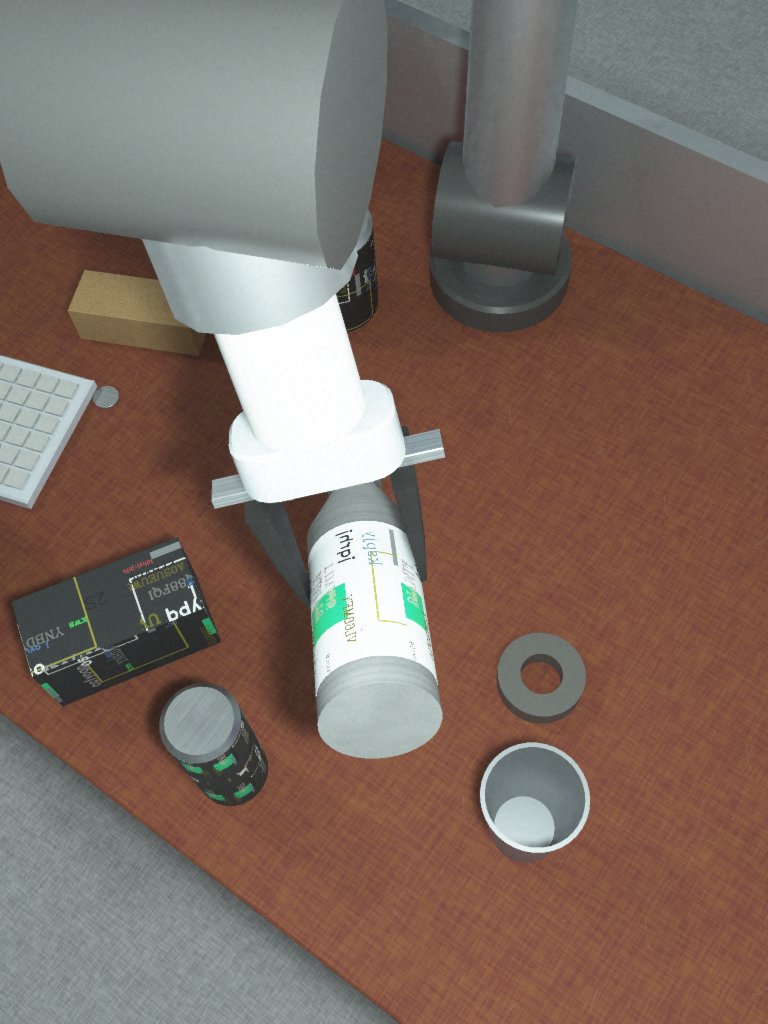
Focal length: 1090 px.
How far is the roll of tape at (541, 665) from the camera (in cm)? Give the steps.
True size ≈ 6.9 cm
Edge pixels: (541, 633), (541, 723)
Size in the image = 723 − 633 = 90 px
Distance from the camera = focal length × true size / size in the image = 1090 × 6.9 / 90 = 83.6 cm
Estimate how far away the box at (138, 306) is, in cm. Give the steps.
True size ≈ 6.1 cm
Edge pixels: (133, 345), (143, 278)
Size in the image = √((143 − 133)² + (345 − 278)²) = 68 px
Distance from the camera = focal length × true size / size in the image = 1090 × 6.1 / 68 = 97.8 cm
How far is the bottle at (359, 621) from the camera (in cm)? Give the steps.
True size ≈ 5.3 cm
Edge pixels: (312, 629), (425, 612)
Size in the image = √((425 − 312)² + (629 − 612)²) = 114 px
Distance from the camera = focal length × true size / size in the image = 1090 × 5.3 / 114 = 50.7 cm
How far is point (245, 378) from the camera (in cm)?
43.1
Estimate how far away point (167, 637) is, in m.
0.817
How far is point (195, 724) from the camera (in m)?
0.697
